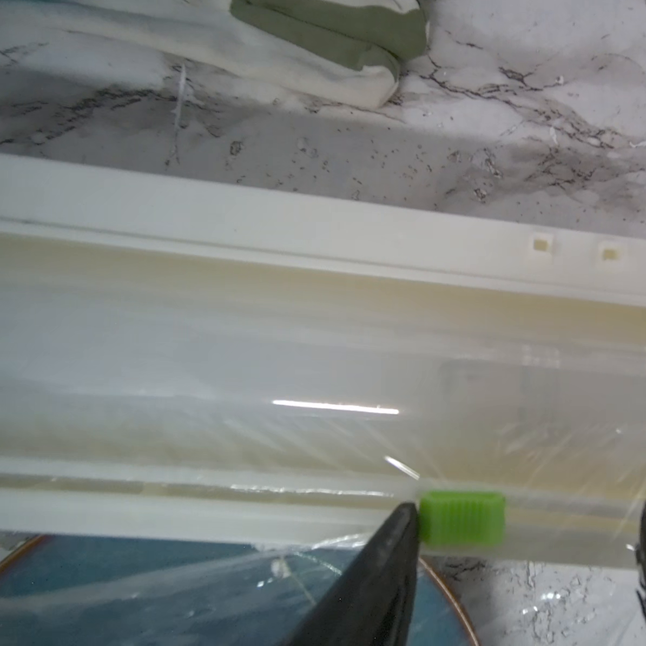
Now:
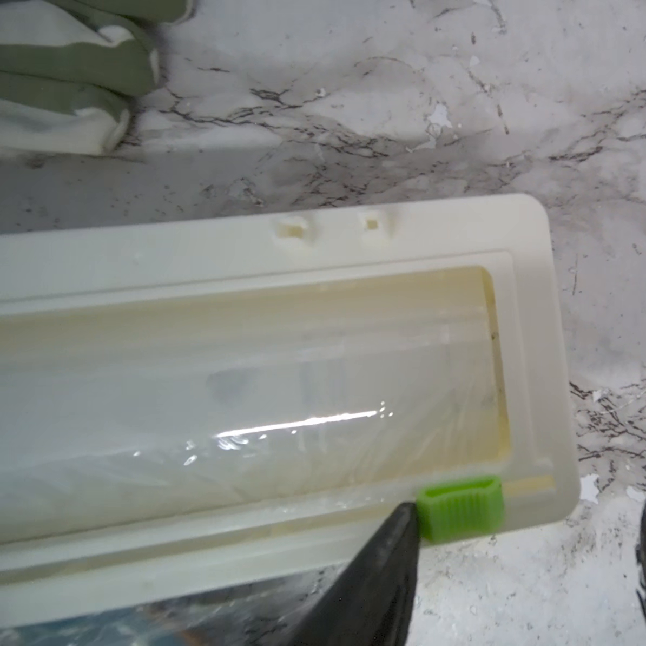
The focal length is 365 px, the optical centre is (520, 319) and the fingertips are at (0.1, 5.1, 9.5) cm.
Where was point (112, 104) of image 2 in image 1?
[393, 65]
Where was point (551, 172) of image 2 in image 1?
out of view
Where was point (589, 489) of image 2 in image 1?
out of view
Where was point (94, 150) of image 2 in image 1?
[373, 104]
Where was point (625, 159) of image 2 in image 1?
out of view
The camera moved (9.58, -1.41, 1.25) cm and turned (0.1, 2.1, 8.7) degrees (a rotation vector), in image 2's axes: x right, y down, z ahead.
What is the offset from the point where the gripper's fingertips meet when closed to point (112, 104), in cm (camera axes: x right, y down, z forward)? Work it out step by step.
Same point in image 1: (393, 65)
Lens distortion: small
Corrected for the turn = (393, 65) rotated by (-0.1, -2.1, -8.7) degrees = (340, 85)
Disparity in x = 340 - 112 = 228 px
Pixels from centre = 340 - 520 = -180 px
Depth = (focal length * move right - pixels from centre * move ahead) / disparity = (365 * 9.58 - (-180) * 1.25) / 228 = (3496.7 - (-225)) / 228 = 3721.7 / 228 = 16.3 cm
Right of the camera ≈ -18.4 cm
Down from the camera ≈ -9.0 cm
From the fingertips = (right, down, depth) - fingertips = (-18.4, -9.0, 16.3) - (0.1, 5.1, 9.5) = (-18.5, -14.1, 6.8) cm
Would the fingertips close on that exact spot? no
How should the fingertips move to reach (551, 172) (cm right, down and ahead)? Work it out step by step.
Same point in image 1: out of view, so can't triangulate
Estimated depth ≈ 19.4 cm
Right of the camera ≈ 1.6 cm
Down from the camera ≈ -7.3 cm
From the fingertips = (right, down, depth) - fingertips = (1.6, -7.3, 19.4) - (0.1, 5.1, 9.5) = (1.5, -12.4, 9.9) cm
Would the fingertips close on that exact spot? no
